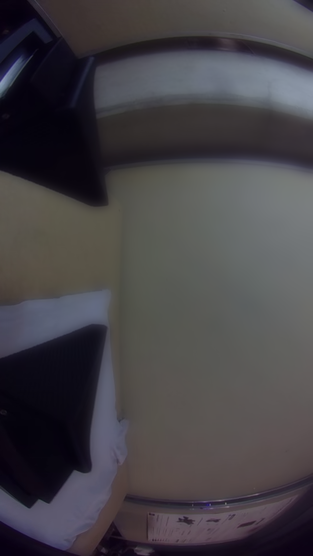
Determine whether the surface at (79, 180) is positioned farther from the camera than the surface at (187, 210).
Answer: no
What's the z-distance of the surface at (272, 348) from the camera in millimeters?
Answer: approximately 481 mm
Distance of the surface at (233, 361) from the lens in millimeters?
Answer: approximately 502 mm
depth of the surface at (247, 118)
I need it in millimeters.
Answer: approximately 387 mm
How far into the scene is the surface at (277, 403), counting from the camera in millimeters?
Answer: approximately 444 mm
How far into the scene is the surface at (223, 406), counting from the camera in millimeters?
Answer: approximately 484 mm
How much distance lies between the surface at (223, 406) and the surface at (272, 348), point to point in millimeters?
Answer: approximately 236 mm
